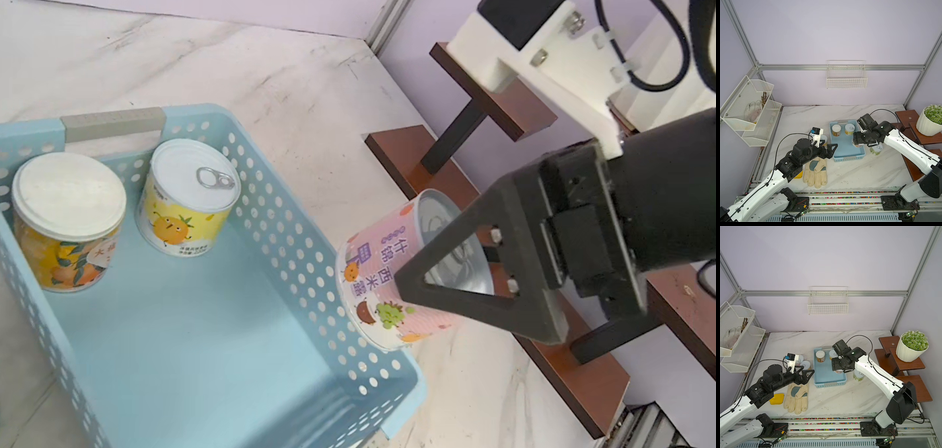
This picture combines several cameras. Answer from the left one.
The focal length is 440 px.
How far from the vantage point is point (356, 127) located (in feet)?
2.25

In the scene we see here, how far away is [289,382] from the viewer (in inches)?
14.54

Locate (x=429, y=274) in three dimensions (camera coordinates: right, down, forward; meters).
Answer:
(0.036, 0.025, 0.232)

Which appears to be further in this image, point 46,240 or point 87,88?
point 87,88

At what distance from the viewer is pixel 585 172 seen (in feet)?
0.60

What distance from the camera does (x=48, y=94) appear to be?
0.41 m

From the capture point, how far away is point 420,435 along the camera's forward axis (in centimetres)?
41.5

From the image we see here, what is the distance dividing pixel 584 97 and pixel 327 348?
0.889 ft

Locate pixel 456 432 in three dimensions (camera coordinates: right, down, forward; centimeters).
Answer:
(9.6, 19.5, 44.1)

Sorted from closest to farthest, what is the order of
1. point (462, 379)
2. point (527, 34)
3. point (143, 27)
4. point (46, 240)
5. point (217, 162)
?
point (527, 34), point (46, 240), point (217, 162), point (462, 379), point (143, 27)

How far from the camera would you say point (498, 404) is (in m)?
0.50

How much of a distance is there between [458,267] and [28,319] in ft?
0.91

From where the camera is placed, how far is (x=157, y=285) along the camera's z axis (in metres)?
0.35

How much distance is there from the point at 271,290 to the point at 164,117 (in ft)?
0.56

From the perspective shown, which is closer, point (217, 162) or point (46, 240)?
point (46, 240)

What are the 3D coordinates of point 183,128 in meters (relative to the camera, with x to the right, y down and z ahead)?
(-0.152, -0.077, 0.381)

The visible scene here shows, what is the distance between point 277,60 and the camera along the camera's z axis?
0.68 m

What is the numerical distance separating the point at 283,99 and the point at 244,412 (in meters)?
0.41

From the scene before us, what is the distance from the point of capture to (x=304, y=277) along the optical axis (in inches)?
15.43

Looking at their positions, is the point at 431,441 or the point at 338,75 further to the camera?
the point at 338,75

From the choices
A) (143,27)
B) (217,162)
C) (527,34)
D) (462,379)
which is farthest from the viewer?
(143,27)

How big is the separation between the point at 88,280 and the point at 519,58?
311mm

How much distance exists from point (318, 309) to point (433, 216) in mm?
170
